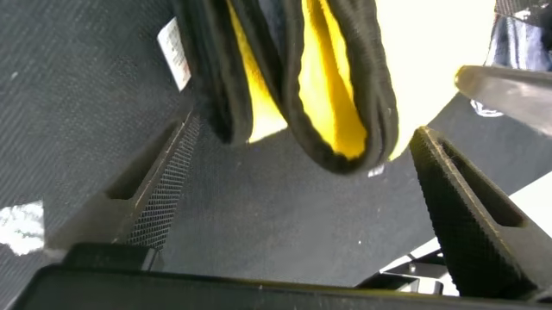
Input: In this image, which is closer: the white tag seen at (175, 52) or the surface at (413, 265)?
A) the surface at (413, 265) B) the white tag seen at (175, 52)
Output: B
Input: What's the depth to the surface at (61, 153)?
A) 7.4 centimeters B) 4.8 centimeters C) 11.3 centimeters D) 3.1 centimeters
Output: C
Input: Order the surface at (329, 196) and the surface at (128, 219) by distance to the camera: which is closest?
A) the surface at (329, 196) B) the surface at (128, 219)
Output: B
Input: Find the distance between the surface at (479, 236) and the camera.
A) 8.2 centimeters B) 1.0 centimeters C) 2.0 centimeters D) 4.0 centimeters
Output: A
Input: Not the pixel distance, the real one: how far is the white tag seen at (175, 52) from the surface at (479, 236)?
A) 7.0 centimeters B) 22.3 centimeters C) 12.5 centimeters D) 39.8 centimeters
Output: C
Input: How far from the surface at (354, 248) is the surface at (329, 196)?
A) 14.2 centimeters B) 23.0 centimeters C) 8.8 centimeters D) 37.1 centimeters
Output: C
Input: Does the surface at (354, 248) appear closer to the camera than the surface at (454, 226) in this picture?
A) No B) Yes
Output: A
